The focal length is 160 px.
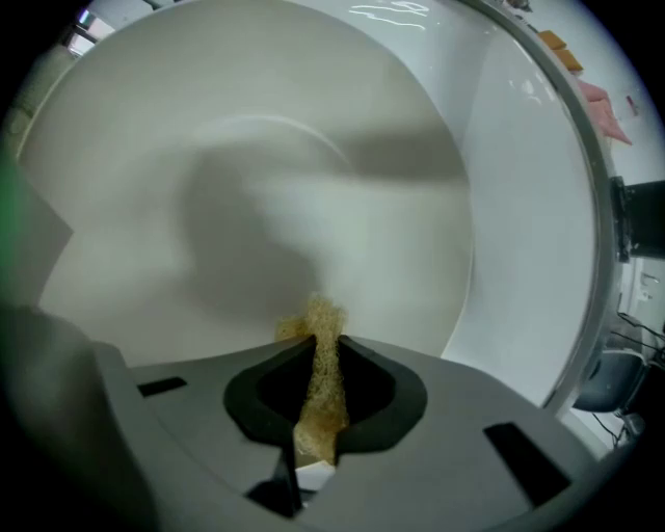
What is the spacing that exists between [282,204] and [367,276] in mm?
103

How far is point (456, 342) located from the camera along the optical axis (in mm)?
101

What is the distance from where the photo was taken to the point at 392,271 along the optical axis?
13.9 centimetres

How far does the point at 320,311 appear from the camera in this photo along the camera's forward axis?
0.383 feet

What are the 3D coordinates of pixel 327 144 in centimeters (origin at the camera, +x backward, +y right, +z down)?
(-13.0, -0.4, -11.0)

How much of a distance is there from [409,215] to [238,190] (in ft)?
0.52

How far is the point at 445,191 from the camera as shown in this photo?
0.12m

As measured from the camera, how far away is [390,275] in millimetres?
139

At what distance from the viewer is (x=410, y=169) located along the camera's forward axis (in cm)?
12.9

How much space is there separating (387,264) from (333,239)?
0.184ft

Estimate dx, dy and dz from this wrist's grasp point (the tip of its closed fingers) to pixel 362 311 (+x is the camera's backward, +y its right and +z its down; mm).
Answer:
(-31, 34, -7)

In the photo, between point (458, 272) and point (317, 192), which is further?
point (317, 192)

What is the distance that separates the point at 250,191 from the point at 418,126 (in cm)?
16.0

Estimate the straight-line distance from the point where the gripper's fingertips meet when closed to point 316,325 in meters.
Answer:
0.007

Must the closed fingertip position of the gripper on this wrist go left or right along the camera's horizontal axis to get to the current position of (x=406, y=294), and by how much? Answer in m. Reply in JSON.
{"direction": "right", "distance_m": 0.073}

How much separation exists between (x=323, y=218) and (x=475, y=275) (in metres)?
0.14

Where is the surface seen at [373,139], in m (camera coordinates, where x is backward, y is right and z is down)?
(-0.126, 0.040, -0.116)

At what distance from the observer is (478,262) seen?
10.1 cm

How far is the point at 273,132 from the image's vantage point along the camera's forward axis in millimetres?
111

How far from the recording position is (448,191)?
11.7 cm

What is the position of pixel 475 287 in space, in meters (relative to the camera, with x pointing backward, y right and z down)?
(-0.102, 0.118, 0.022)

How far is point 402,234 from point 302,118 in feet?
0.47
